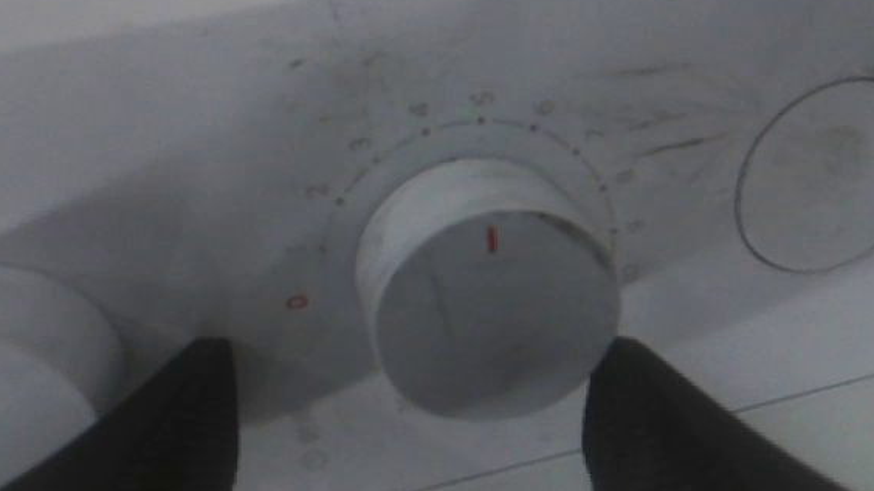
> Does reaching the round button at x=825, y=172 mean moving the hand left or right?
right
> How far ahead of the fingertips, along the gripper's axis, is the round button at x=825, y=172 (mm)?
20 mm
